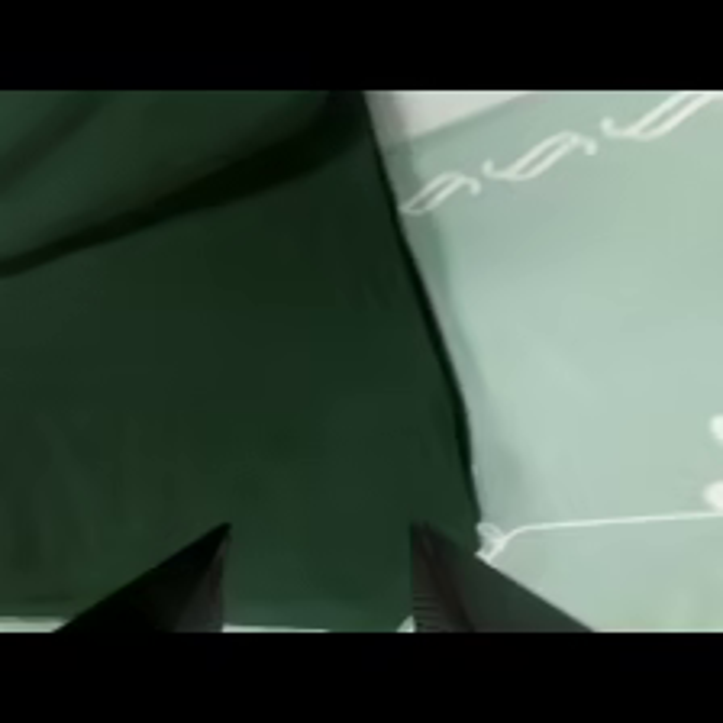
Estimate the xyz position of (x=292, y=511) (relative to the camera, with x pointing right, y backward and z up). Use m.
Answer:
(-0.009, -0.296, -0.044)

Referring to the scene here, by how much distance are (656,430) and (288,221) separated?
0.14 meters

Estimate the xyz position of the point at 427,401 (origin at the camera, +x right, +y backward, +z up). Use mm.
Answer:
(40, -259, 0)

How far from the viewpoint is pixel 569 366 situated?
232 mm

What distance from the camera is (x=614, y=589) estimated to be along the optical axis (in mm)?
243

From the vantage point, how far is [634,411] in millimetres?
226

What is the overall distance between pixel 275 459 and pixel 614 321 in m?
0.14

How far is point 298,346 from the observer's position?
27.9cm

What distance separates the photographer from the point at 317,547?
0.964 ft

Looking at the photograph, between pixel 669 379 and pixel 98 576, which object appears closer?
pixel 669 379

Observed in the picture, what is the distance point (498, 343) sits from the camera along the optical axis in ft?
0.79

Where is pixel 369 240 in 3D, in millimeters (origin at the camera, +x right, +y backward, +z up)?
(19, -256, 56)

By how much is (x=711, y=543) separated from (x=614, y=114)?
0.425 ft

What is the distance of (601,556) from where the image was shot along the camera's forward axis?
0.24 meters

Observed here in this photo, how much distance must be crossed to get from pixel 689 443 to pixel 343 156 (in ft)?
0.47

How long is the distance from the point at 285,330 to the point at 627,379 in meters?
0.12

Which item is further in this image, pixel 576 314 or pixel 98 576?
pixel 98 576

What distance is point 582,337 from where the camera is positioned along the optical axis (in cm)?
22.8

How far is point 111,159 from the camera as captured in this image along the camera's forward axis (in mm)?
305

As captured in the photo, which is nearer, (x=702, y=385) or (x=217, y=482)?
(x=702, y=385)

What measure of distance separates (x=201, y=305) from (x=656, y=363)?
16.8 centimetres
